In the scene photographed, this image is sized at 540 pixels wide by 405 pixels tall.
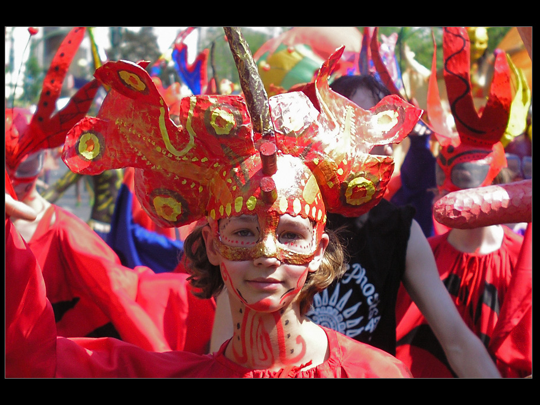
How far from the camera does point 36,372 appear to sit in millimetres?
1933

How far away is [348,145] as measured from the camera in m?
1.95

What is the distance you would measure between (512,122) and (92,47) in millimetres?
2559

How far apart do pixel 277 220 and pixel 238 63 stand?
453mm

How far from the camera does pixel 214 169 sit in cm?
191

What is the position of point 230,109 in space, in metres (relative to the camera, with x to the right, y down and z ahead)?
(-0.11, -0.27, 1.79)

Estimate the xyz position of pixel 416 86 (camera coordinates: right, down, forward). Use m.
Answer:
(1.11, -0.88, 4.75)

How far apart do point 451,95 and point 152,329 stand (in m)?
1.83

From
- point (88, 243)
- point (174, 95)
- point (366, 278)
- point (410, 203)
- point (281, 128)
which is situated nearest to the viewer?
point (281, 128)

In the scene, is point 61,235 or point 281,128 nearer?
point 281,128

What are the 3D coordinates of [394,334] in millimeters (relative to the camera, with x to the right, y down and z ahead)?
(526, 558, 2654)

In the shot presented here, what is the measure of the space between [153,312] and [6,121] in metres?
1.25

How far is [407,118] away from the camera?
2.02 metres

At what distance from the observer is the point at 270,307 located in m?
1.80

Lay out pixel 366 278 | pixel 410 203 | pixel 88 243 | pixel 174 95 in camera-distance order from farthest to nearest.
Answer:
1. pixel 174 95
2. pixel 410 203
3. pixel 88 243
4. pixel 366 278

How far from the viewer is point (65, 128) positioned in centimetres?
295

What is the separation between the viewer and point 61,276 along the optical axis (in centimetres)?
340

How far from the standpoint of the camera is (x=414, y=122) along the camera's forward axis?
6.64 feet

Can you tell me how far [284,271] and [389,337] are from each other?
3.32ft

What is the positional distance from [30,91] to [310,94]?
27.0 ft

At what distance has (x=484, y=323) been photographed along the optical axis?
3.01 metres

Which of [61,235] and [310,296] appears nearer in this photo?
[310,296]

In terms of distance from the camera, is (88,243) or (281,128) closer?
(281,128)
